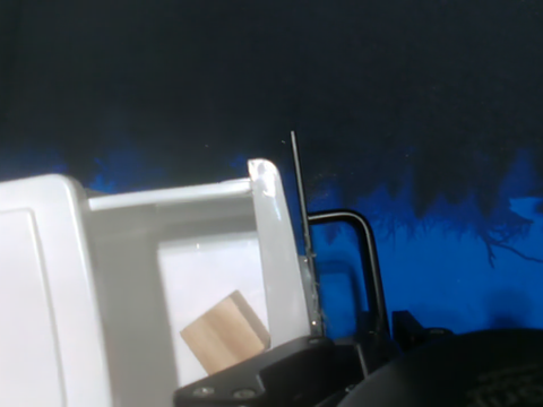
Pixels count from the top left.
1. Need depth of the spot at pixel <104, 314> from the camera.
It's about 0.183 m away.
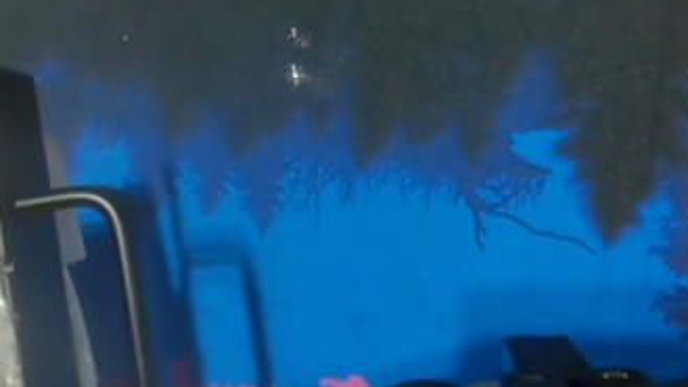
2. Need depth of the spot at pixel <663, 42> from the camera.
It's about 0.393 m away.
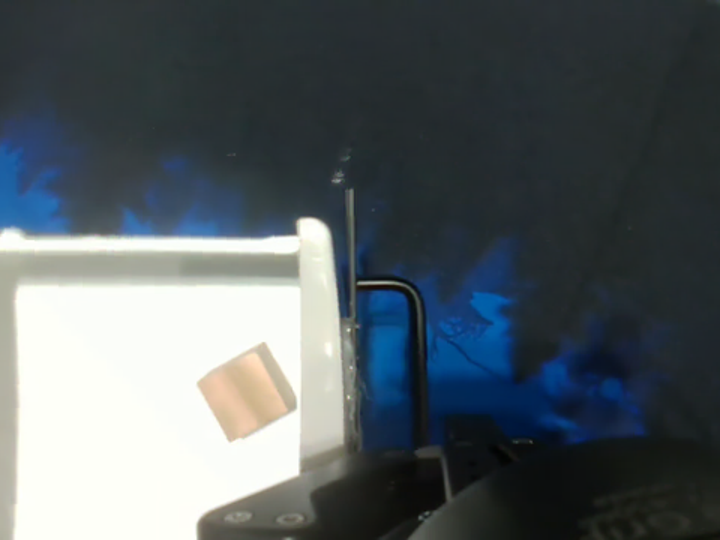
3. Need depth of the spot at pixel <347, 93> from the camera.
It's about 0.415 m away.
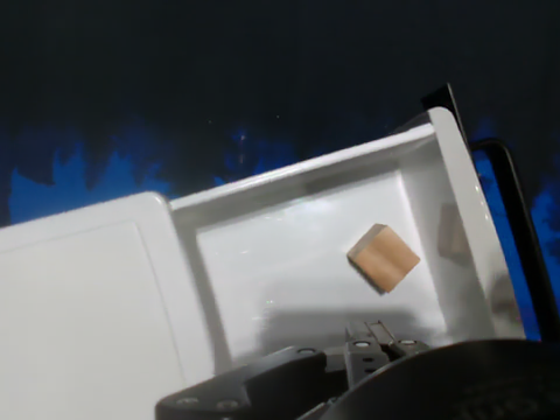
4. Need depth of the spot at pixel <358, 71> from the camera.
It's about 0.448 m away.
